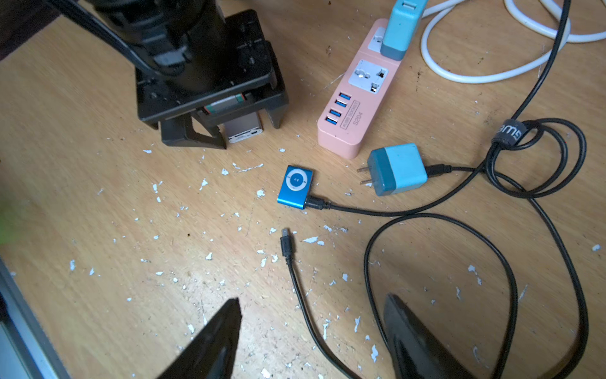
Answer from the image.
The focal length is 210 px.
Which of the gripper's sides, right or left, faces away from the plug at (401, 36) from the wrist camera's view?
left
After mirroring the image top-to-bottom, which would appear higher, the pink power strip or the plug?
the pink power strip
